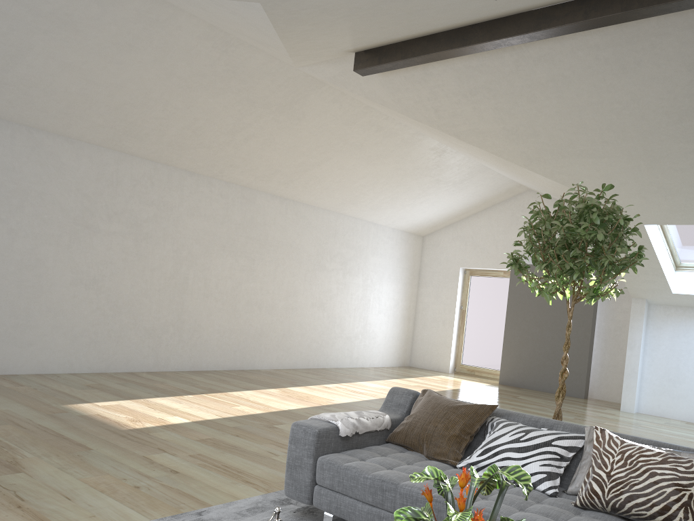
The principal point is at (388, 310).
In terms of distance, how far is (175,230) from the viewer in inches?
322

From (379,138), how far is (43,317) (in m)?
4.82

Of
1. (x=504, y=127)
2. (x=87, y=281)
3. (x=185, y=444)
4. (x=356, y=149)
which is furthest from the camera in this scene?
(x=356, y=149)

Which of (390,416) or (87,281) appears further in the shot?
(87,281)

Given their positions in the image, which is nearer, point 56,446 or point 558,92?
point 56,446

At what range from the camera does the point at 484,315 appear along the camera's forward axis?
12.0m

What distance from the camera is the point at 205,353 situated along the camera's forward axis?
344 inches

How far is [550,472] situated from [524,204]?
9218 millimetres

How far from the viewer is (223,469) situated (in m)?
4.00

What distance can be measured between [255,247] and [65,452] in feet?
18.5

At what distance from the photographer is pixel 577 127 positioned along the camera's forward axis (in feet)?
19.6

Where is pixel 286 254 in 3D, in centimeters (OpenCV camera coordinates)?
(-167, -92, 979)

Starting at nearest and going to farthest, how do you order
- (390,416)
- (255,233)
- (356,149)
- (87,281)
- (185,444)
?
(390,416) < (185,444) < (87,281) < (356,149) < (255,233)

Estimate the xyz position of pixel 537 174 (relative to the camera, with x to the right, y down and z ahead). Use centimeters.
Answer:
(172, -158, 698)

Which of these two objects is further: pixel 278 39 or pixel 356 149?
pixel 356 149

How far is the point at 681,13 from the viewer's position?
445 cm

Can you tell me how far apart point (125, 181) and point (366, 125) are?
3.17 metres

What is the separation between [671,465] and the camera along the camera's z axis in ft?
8.01

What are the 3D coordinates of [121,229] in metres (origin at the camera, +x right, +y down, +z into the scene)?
(-3.38, -1.02, 7.61)

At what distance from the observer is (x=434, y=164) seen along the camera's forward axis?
9.54 metres

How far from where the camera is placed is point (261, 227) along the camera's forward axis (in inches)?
368

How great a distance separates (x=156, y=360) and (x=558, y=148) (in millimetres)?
5767

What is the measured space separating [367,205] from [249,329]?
306 cm
